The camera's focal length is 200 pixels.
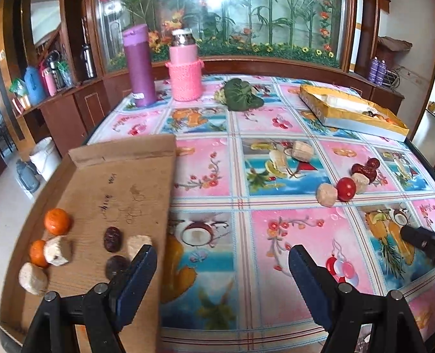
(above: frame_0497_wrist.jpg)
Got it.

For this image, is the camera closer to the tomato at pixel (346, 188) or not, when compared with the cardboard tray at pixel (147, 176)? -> yep
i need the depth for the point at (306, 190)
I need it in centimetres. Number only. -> 23.8
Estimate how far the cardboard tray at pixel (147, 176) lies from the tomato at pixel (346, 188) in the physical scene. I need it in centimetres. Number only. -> 26.2
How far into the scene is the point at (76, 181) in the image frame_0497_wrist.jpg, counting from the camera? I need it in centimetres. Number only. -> 26.3
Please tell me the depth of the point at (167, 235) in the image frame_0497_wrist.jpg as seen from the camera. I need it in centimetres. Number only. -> 19.5
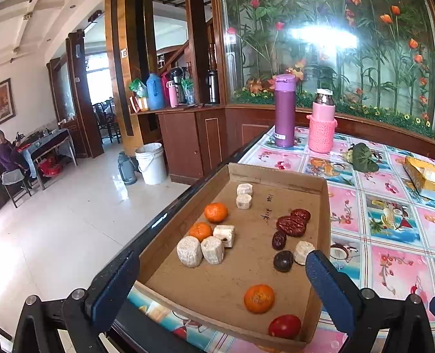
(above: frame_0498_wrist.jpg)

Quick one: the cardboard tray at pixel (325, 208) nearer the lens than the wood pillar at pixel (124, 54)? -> yep
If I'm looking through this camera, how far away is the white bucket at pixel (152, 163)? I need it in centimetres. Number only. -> 188.8
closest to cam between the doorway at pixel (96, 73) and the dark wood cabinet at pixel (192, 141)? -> dark wood cabinet
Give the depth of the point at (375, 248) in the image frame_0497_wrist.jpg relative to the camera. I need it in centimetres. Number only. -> 16.4
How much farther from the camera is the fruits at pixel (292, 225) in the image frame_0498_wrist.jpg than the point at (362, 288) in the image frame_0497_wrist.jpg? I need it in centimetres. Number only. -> 12.2
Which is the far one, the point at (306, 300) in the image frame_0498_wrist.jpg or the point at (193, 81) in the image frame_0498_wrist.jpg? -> point at (193, 81) in the image frame_0498_wrist.jpg
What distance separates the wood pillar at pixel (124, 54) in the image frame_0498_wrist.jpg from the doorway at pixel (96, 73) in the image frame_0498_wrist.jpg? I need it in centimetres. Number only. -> 301.8
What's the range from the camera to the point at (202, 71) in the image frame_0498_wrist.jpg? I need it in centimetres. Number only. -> 153.0
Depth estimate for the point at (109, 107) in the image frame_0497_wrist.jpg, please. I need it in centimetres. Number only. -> 129.6
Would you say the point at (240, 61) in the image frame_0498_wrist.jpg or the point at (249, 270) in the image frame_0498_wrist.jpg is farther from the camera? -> point at (240, 61) in the image frame_0498_wrist.jpg
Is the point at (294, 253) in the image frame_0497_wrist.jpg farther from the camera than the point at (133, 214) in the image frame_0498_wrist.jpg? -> nope
